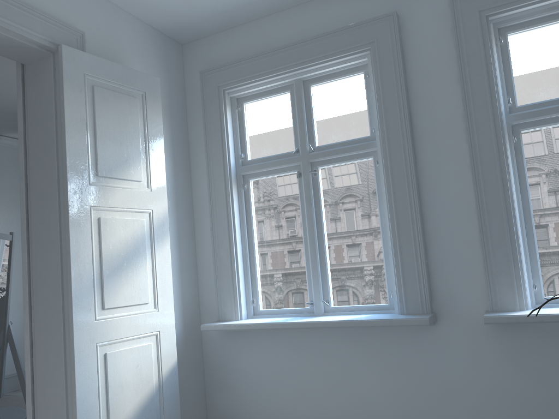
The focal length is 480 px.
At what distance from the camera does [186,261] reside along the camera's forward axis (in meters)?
3.39

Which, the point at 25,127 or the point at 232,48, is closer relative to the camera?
the point at 25,127

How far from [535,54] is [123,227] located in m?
2.48

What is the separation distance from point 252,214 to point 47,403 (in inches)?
65.6

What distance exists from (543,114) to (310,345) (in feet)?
6.20

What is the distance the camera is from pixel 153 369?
2.78 m

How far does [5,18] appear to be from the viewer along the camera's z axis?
7.60 feet

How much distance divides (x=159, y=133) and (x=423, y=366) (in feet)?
6.92

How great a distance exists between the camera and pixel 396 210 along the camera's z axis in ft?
9.22

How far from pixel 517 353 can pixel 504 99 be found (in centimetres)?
138

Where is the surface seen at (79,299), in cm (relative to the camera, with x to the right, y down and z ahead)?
(-101, 41, 245)

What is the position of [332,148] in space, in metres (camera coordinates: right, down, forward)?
(0.34, -0.45, 3.13)

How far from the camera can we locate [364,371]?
291cm

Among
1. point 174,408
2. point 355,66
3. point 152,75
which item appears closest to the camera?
point 174,408

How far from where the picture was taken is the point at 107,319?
2.56 meters

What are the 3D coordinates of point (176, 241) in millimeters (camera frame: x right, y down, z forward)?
(-707, 161, 3308)

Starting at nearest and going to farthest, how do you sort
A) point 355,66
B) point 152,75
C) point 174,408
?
1. point 174,408
2. point 355,66
3. point 152,75

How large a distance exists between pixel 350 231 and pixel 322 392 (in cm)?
102

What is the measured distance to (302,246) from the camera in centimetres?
322

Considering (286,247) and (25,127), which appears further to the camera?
(286,247)

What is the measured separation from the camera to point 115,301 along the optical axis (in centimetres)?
262

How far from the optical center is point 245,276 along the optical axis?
3335 mm

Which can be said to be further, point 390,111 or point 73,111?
point 390,111
